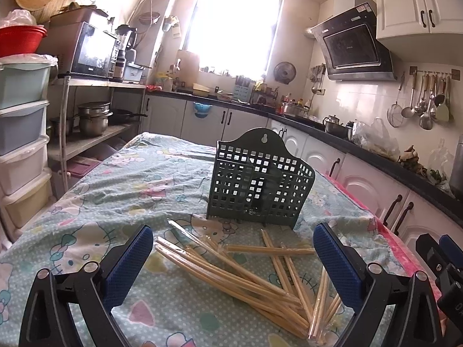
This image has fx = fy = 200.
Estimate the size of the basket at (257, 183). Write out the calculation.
Real size ≈ 17.4 cm
Edges: (257, 221), (270, 129)
Size in pixels = √((270 − 257)² + (221 − 129)²) = 93 px
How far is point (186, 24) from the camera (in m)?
1.89
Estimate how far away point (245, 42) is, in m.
2.12
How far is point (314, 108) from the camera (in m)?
2.03
